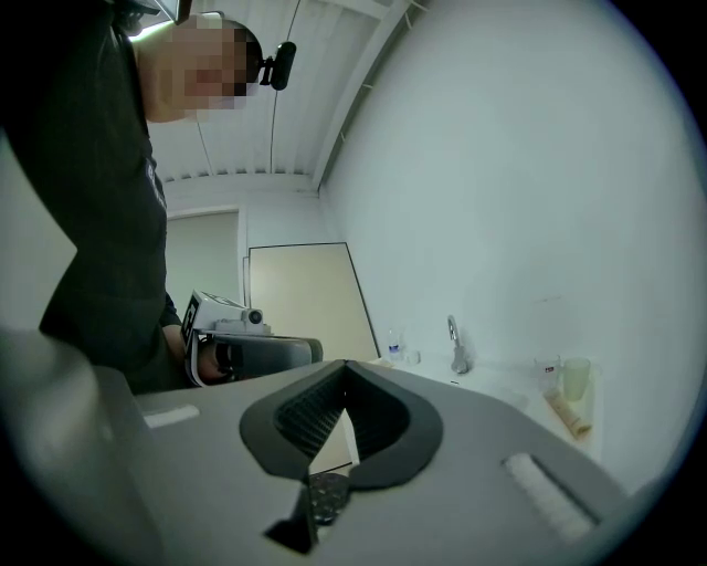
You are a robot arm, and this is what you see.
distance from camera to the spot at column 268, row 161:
1.664 m
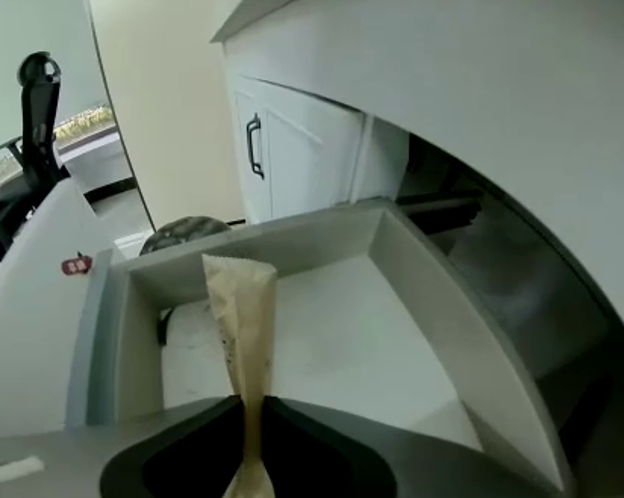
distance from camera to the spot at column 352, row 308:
0.194 m
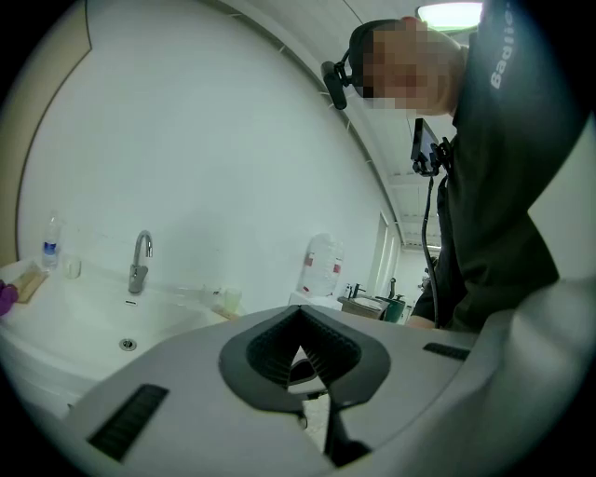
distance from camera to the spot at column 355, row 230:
1.747 m
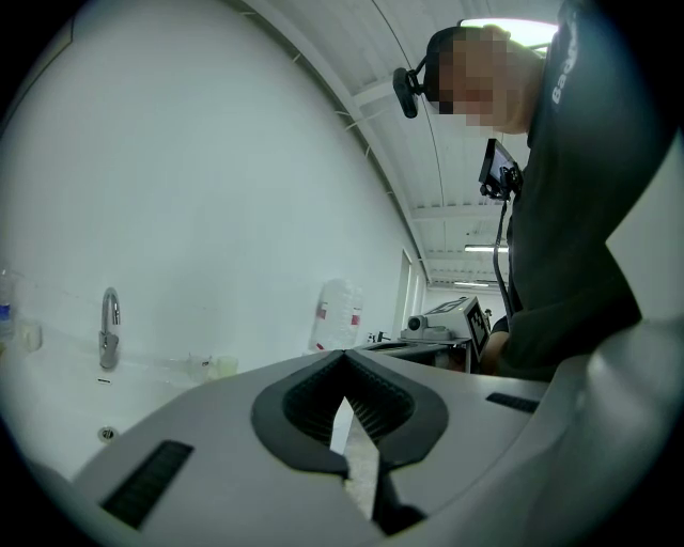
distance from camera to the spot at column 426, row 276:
4.060 m
